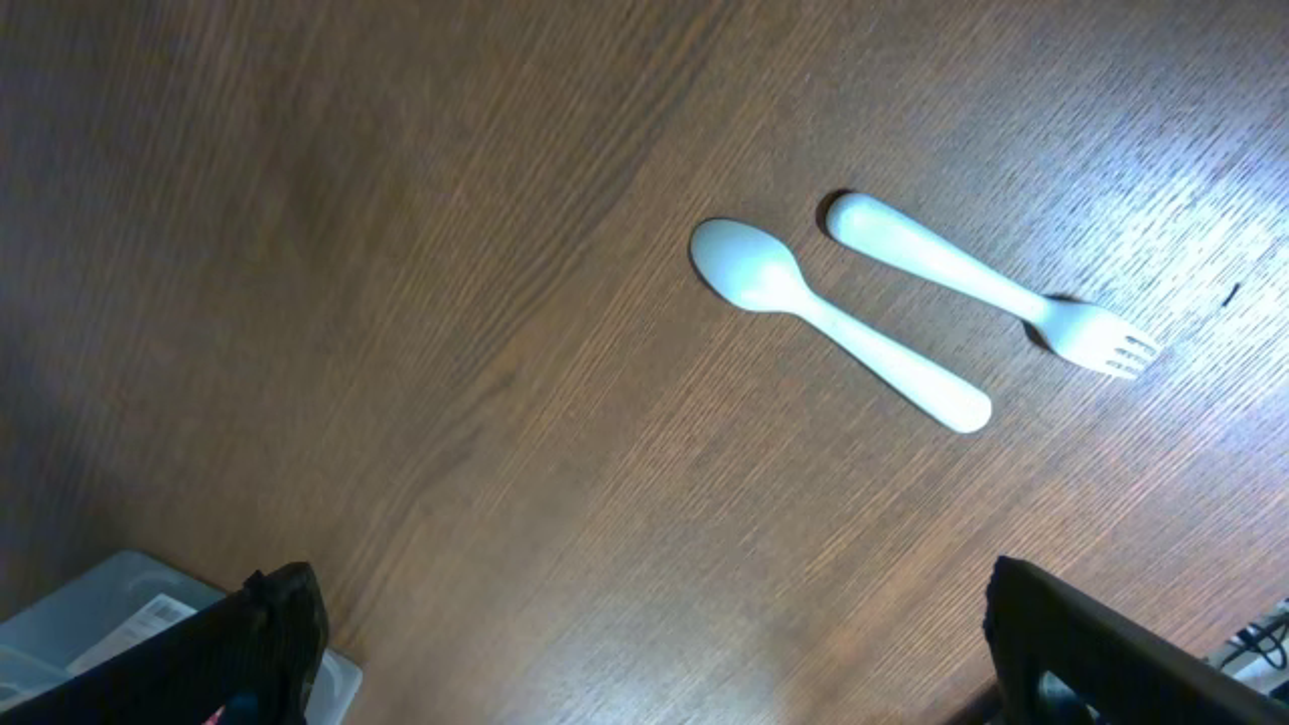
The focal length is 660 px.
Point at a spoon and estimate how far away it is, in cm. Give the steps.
Pixel: (746, 262)
Edges: (694, 231), (982, 423)
Span in pixels = √((982 − 694)² + (423 − 231)²) = 346 px
Physical span ≈ 16.0 cm
Distance = focal length × physical span / span in pixels = 660 × 16.0 / 346 = 30.5 cm
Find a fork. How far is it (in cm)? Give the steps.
Pixel: (1090, 335)
Edges: (828, 211), (1148, 364)
Span in pixels = √((1148 − 828)² + (364 − 211)²) = 355 px
Physical span ≈ 15.8 cm
Distance = focal length × physical span / span in pixels = 660 × 15.8 / 355 = 29.4 cm
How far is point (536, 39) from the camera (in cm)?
27.0
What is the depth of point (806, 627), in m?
0.356
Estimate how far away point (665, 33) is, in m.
0.264
